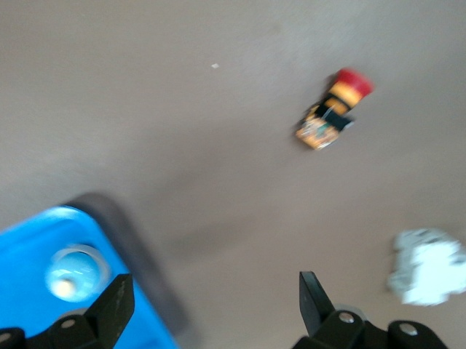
- A vertical line sweeps across the photo from right to left. Which does it reach last, the bell or the white breaker? Answer in JSON.
- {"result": "the bell"}
- If the bell were pushed straight away from the red-orange switch, which way would it move from the camera's view, left or right? Answer in JSON.
- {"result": "left"}
- In an upside-down mirrored copy of this picture, flipped only top to bottom, which half holds the red-orange switch: left or right? Answer in JSON.
- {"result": "right"}
- Relative to the gripper in the camera image, which side does the white breaker leave unoccupied, left or right? Answer in JSON.
- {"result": "left"}
